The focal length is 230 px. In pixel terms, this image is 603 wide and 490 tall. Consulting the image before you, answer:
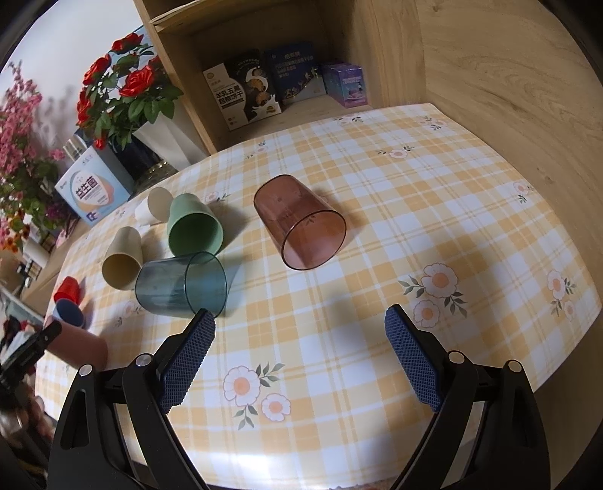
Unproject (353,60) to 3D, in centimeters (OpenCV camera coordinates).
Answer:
(15.0, -51.2, 46.2)

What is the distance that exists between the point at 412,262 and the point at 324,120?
1.290 feet

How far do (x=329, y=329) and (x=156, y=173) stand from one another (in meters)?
0.74

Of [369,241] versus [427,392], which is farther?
[369,241]

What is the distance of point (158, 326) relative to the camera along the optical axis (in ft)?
0.81

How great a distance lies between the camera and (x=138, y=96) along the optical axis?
30.4 centimetres

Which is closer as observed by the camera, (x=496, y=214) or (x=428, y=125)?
(x=496, y=214)

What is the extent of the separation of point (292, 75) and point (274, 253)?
63.6cm

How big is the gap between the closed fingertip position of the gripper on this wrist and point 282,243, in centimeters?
8.3

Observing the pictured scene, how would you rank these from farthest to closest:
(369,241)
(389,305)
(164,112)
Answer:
(164,112)
(369,241)
(389,305)

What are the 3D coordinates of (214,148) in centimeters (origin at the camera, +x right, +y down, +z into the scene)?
(-19.0, -23.2, 47.3)

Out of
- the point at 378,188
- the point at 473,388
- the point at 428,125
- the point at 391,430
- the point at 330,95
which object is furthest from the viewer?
the point at 330,95

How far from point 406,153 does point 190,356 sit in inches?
14.99

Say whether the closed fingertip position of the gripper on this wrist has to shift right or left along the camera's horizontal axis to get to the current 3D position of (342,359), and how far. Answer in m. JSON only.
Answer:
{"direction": "right", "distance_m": 0.036}

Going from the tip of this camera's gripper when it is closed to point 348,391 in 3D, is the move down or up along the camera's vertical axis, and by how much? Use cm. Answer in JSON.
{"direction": "down", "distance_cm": 7.7}

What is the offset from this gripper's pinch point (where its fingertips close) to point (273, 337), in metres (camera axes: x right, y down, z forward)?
(-0.024, 0.045, 0.078)

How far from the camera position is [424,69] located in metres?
0.36

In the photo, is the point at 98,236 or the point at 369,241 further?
the point at 98,236

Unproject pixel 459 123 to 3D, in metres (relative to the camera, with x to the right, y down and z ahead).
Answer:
(0.348, -0.272, 0.354)

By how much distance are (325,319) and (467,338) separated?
135mm

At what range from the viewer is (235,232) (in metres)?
0.31

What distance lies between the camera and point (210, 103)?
50.4 centimetres

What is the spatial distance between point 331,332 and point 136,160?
0.84m

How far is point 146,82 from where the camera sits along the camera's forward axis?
10.79 inches

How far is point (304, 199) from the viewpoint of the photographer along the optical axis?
0.695 feet

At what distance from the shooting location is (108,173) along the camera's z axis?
0.51 meters

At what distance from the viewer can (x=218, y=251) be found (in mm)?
293
